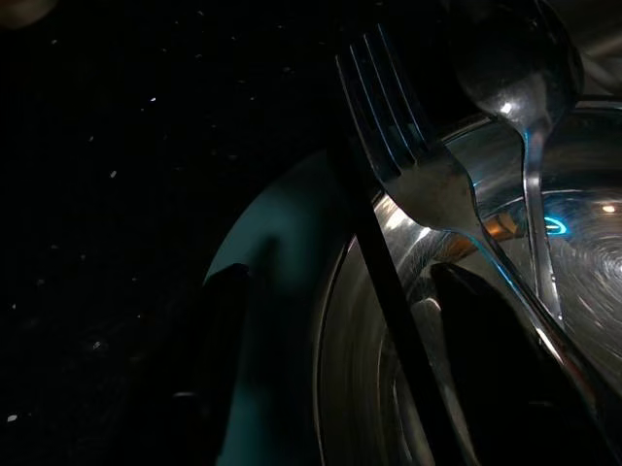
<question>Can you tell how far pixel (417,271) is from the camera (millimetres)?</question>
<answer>146 mm</answer>
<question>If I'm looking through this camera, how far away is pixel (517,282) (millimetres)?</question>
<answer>119 mm</answer>
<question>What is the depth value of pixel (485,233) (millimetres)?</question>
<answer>123 mm</answer>
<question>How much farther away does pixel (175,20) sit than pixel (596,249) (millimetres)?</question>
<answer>126 mm</answer>
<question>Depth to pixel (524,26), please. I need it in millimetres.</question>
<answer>134 mm</answer>
